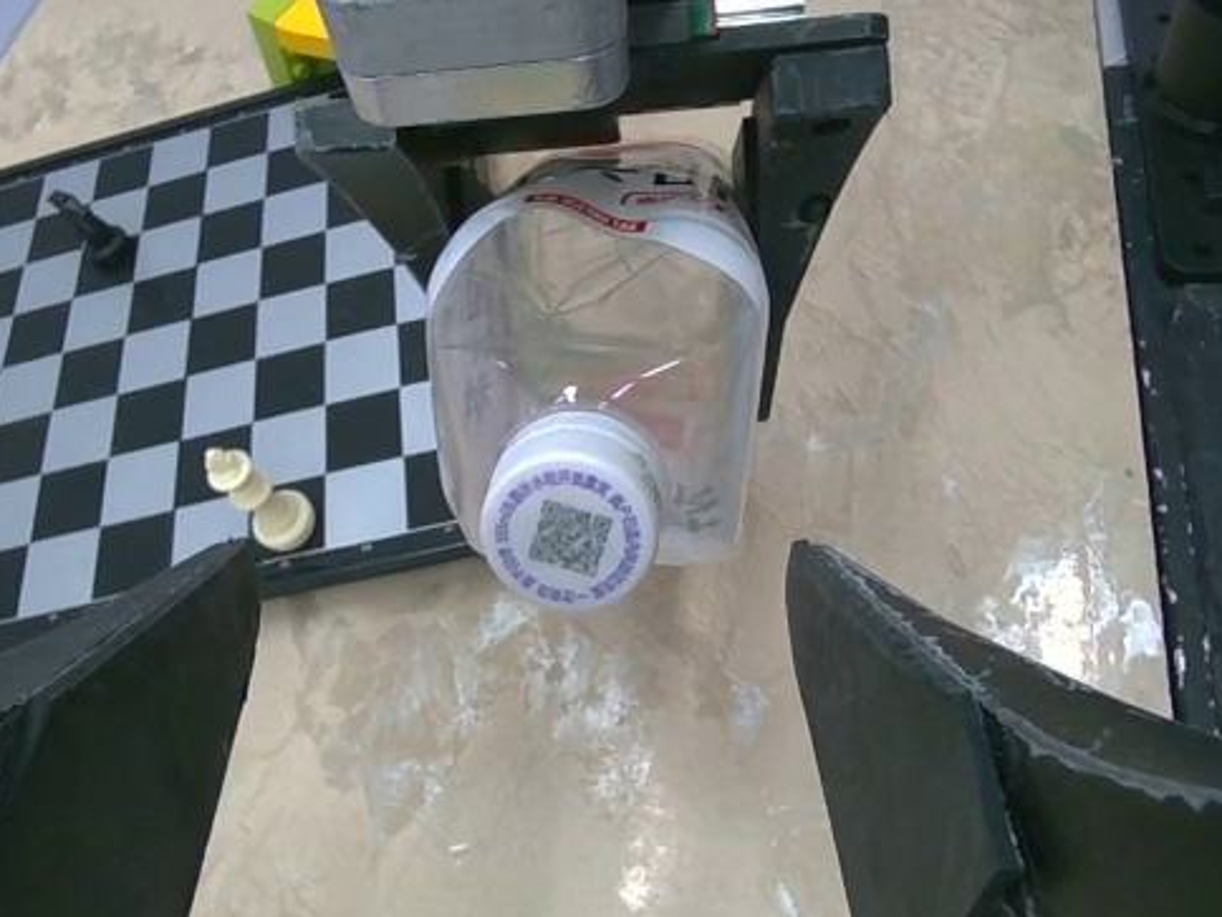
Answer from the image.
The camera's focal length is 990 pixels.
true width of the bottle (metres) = 0.069
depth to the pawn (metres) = 0.399
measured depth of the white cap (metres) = 0.153
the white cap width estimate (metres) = 0.027
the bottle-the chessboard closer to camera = bottle
